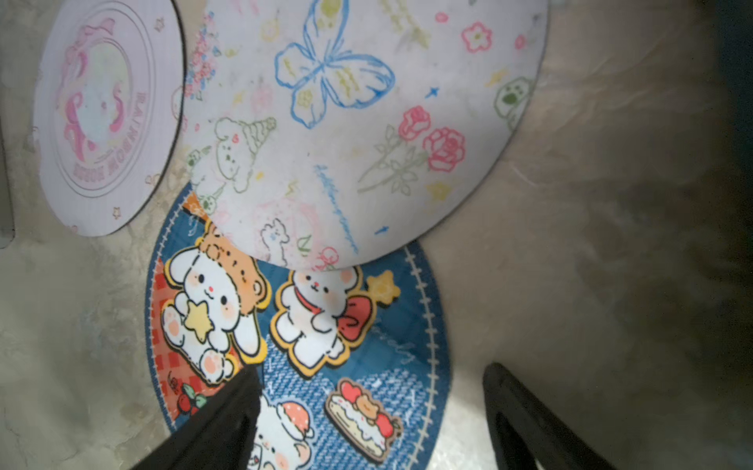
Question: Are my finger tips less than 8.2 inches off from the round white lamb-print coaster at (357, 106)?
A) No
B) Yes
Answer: B) Yes

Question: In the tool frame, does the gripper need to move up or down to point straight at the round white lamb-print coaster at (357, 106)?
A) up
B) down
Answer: A) up

